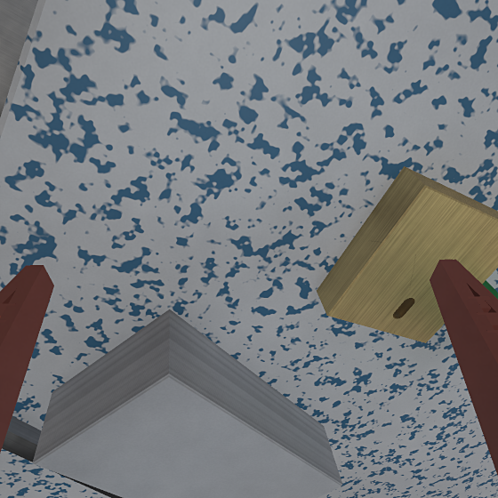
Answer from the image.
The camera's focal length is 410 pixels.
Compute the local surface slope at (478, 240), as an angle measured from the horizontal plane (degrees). 0
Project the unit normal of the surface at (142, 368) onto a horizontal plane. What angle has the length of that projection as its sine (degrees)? 90
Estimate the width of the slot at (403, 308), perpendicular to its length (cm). 0.5
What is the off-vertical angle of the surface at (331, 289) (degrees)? 0
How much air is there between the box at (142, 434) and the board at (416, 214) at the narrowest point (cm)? 5.0
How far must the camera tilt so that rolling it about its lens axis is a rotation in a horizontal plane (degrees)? 36
